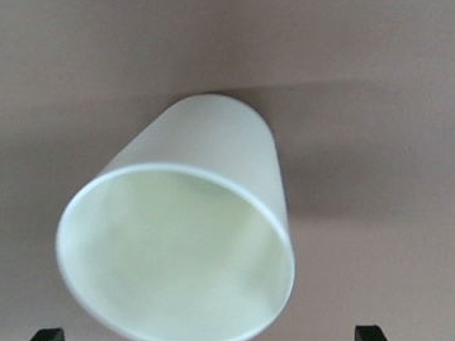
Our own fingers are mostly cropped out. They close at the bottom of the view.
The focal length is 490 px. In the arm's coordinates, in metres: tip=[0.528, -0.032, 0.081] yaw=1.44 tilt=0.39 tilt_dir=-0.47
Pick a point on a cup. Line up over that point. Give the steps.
Cup: at (176, 251)
Where the gripper would land: (222, 281)
Gap right in the picture ~ -0.020 m
Gap up in the picture ~ 0.001 m
Picture right, in the arm's axes = (cos(yaw), sin(yaw)) = (cos(1.44), sin(1.44)) = (0.130, 0.991)
Picture up, in the arm's axes = (-sin(yaw), cos(yaw)) = (-0.991, 0.130)
Move = gap right * picture right + gap up * picture up = -0.020 * (0.130, 0.991) + 0.001 * (-0.991, 0.130) = (-0.004, -0.020) m
New position = tip + move = (0.528, -0.032) + (-0.004, -0.020) = (0.524, -0.052) m
Length of the move = sqrt((-0.004)**2 + (-0.020)**2) = 0.02040 m
Lined up already (within 0.02 m)? 0.02040 >= 0.02, so no
